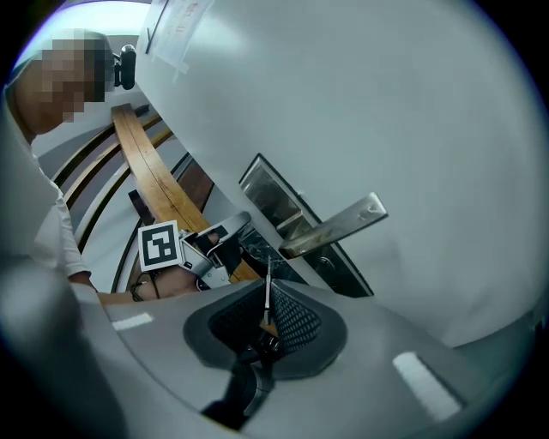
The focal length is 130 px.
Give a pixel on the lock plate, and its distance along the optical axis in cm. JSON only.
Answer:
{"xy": [283, 210], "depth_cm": 19.4}

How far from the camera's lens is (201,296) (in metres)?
0.07

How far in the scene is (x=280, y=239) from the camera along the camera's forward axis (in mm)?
246

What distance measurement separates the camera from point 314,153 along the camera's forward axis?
141mm

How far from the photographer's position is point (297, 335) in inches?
2.62

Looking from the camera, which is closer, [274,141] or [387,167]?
[387,167]

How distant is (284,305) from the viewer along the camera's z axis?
0.08 m

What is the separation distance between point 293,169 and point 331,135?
0.06 m

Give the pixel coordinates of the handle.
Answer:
(339, 224)

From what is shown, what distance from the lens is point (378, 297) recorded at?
193 mm

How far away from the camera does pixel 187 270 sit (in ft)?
0.52

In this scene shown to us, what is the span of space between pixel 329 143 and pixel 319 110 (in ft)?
0.13

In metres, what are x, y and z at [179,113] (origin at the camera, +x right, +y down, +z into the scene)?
(-0.210, -0.232, 0.203)

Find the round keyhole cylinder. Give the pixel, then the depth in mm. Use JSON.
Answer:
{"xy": [323, 262], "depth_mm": 210}

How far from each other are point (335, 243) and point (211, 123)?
286 millimetres

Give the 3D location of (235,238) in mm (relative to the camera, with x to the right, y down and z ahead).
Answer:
(-74, 40, 239)

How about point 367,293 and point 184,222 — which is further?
point 184,222

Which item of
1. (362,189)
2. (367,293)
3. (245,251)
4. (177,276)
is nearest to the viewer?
(362,189)

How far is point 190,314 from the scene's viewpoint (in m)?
0.05

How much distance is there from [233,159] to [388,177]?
0.22 m

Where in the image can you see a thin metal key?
[268,291]
